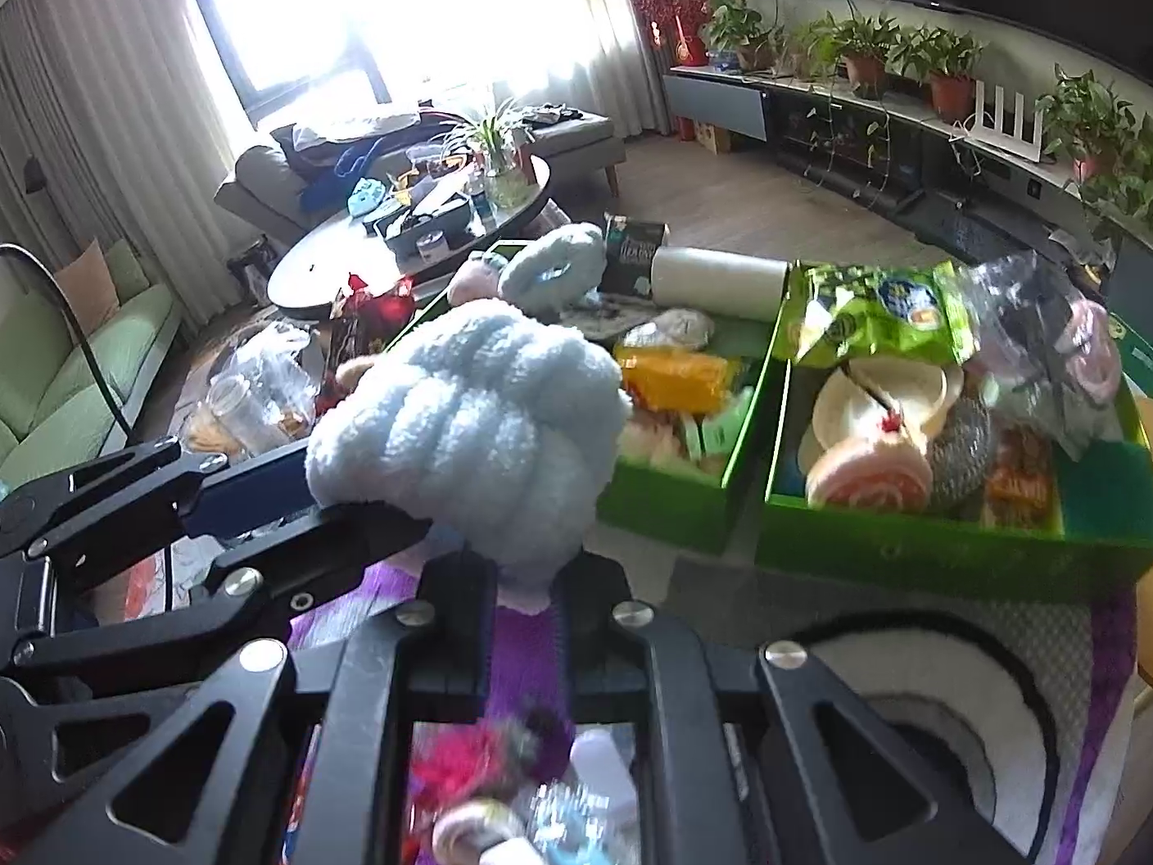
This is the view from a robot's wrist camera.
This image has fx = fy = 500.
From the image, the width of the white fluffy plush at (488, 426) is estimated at 56 mm.
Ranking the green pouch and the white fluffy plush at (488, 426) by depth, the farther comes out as the green pouch.
